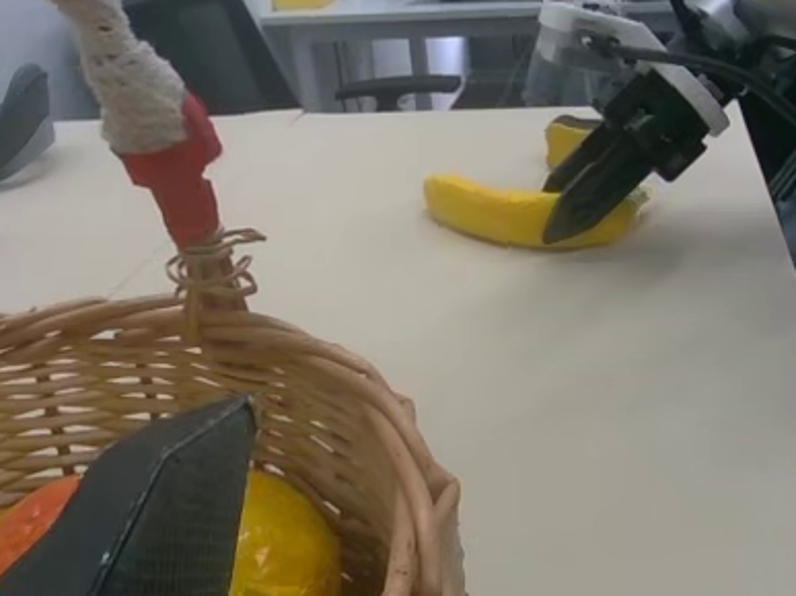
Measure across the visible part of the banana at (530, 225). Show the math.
Real size ~ 3.3 cm
Edges: (529, 247), (534, 192)
Size in the image = sqrt((534 - 529)**2 + (247 - 192)**2) = 55 px
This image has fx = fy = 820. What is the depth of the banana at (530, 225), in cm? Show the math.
Distance = focal length * real size / size in the image = 820 * 3.3 / 55 = 49.2 cm
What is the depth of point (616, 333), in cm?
41.4
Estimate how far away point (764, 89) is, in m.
0.41
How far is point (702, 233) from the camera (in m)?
0.51
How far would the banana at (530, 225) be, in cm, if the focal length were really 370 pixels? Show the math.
Distance = focal length * real size / size in the image = 370 * 3.3 / 55 = 22.2 cm
